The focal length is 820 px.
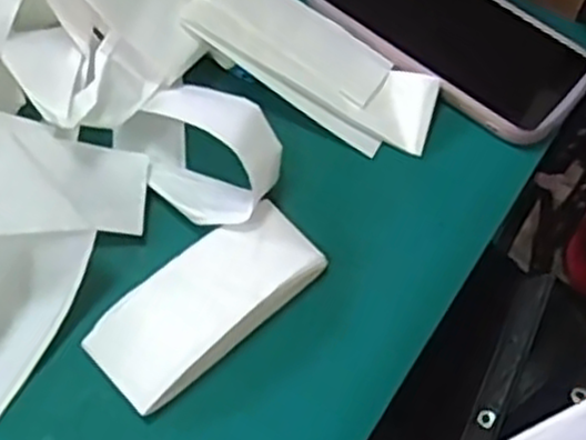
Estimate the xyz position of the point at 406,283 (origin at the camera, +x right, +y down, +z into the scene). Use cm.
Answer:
(5.7, 3.2, 41.6)

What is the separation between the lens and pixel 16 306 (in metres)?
0.389

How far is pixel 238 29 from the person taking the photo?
1.499ft

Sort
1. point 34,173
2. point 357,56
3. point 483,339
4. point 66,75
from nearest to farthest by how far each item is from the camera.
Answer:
point 34,173, point 66,75, point 357,56, point 483,339

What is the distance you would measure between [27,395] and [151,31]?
0.196 metres

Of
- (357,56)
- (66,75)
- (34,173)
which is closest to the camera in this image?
(34,173)

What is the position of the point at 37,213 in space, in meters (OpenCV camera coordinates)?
(-0.113, -0.003, 0.364)

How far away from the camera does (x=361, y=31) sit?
488 millimetres

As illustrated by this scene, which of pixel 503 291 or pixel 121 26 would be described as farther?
pixel 503 291

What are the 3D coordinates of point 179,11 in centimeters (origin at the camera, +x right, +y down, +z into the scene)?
(-6.2, -11.4, 45.1)

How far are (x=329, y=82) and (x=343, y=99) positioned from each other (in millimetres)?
12

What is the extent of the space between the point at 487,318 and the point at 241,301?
0.415 metres

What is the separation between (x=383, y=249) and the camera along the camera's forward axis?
1.393ft

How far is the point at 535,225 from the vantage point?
128.1cm

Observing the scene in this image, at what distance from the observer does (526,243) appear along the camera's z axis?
1297mm

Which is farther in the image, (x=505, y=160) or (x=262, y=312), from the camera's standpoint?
(x=505, y=160)

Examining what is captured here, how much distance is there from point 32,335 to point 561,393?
1.014ft

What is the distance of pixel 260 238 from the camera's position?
41.2cm

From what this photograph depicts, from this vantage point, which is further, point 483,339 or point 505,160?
point 483,339

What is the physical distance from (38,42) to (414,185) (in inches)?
8.46

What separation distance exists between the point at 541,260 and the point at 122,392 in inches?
41.98

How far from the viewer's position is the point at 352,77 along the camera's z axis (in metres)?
0.467

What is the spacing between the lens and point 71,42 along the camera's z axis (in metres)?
0.437
